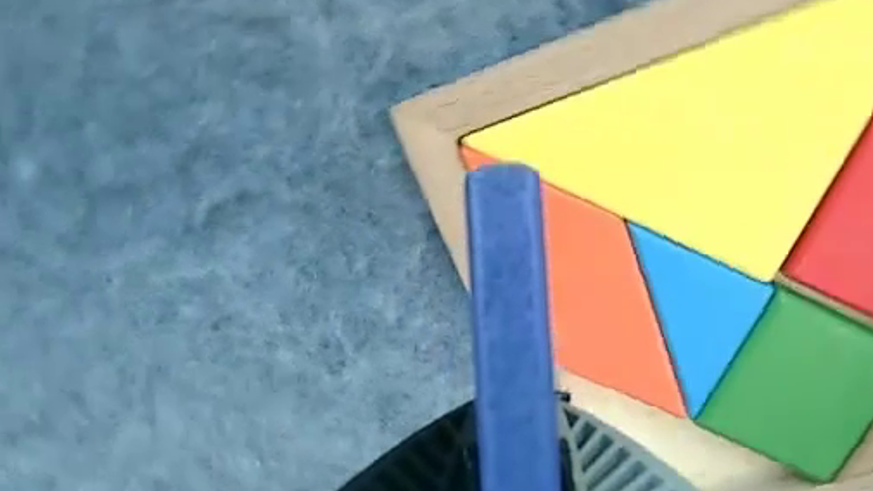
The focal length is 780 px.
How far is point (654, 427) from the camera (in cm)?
18.3
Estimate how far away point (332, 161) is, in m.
0.160
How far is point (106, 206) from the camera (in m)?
0.165
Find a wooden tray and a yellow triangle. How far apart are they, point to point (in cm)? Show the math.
Wooden tray: at (680, 33), depth ≈ 14.8 cm
Yellow triangle: at (730, 120), depth ≈ 15.4 cm
Offset in the image plane ≈ 1.8 cm
Depth offset = 15.4 − 14.8 = 0.6 cm
Total distance = √(offset in the image plane² + depth offset²) = √(1.8² + 0.6²) = 1.9 cm
